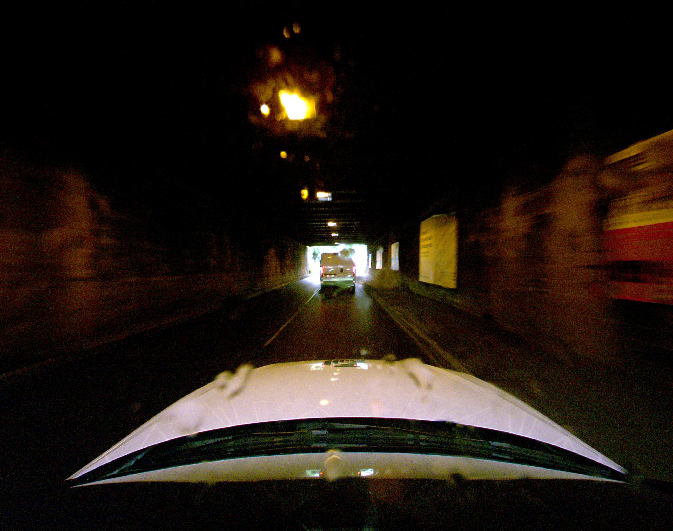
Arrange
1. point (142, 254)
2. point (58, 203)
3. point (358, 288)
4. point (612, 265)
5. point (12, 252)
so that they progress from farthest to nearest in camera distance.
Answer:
point (358, 288)
point (142, 254)
point (58, 203)
point (12, 252)
point (612, 265)

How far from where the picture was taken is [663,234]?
2.66 metres

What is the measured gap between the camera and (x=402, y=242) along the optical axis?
1478 centimetres

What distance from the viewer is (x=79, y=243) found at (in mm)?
5004

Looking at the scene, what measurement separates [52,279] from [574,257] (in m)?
8.67

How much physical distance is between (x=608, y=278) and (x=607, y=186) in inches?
45.7

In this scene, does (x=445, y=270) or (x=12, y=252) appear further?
(x=445, y=270)

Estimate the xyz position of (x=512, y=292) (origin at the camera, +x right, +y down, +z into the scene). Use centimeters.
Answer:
(340, 55, 499)

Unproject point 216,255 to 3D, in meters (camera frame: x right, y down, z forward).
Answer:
(-5.16, -0.35, 10.42)

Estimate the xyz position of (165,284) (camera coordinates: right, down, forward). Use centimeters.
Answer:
(-514, 58, 734)

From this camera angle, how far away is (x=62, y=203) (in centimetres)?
474

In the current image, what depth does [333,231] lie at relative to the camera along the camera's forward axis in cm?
2264

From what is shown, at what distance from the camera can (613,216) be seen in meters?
3.15

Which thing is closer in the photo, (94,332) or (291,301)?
(94,332)

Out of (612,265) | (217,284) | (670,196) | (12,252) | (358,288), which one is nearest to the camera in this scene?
(670,196)

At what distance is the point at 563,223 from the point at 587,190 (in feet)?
1.85

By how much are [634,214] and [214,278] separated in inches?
446

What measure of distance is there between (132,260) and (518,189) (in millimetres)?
8845

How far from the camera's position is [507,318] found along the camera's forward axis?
16.8 feet

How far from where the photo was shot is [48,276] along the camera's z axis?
4.48m

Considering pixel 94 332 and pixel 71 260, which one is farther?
pixel 94 332

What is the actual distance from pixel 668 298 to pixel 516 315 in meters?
2.38

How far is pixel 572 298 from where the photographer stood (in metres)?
3.72
